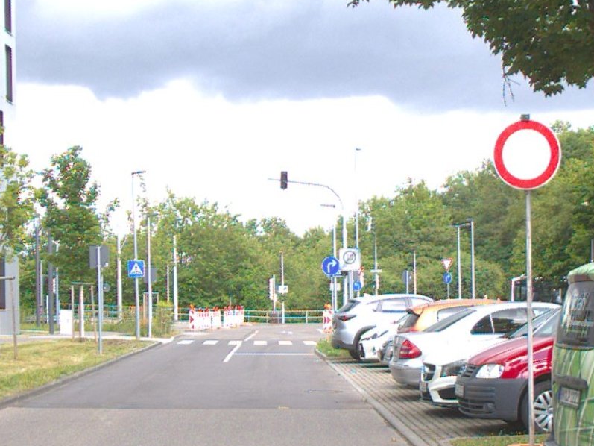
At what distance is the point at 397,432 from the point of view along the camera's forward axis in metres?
14.9

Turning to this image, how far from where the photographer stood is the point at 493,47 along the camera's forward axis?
1301cm

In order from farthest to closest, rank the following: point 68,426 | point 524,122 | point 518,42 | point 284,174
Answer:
point 284,174 > point 68,426 > point 518,42 > point 524,122

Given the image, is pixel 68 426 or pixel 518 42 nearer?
pixel 518 42

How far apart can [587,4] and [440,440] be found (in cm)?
494

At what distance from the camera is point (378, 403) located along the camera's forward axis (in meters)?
18.6

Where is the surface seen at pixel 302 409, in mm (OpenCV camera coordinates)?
(93, 2678, 17978)

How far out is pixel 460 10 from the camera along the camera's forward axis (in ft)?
36.7

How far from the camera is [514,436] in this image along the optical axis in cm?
1286

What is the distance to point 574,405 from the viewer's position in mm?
8689

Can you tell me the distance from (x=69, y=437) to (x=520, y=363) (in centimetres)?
527

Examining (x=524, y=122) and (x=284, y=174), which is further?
(x=284, y=174)

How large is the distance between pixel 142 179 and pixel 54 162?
16.4 m

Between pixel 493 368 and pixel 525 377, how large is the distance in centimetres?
49

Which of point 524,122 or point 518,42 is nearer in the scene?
point 524,122

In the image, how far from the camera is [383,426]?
15.5 metres

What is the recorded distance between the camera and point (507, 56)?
1291 centimetres

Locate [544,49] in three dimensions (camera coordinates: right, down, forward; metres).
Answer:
(2.51, -1.67, 12.38)

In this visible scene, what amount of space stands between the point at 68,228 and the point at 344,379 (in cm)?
1748

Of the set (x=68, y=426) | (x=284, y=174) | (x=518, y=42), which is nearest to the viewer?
(x=518, y=42)

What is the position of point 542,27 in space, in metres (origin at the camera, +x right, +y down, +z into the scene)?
(2.53, -1.91, 12.57)

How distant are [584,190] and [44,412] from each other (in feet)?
66.6

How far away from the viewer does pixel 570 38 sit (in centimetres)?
1228
